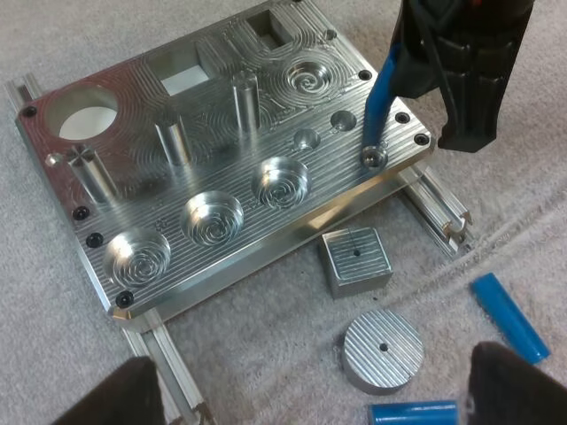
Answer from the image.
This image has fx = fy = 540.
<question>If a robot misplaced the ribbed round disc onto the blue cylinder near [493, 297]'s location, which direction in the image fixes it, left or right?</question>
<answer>left</answer>
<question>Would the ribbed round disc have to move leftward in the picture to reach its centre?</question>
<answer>yes</answer>
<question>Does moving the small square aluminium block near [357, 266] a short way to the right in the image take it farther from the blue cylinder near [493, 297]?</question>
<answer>no</answer>
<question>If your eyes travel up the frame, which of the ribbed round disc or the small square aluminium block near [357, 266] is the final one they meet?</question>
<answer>the small square aluminium block</answer>
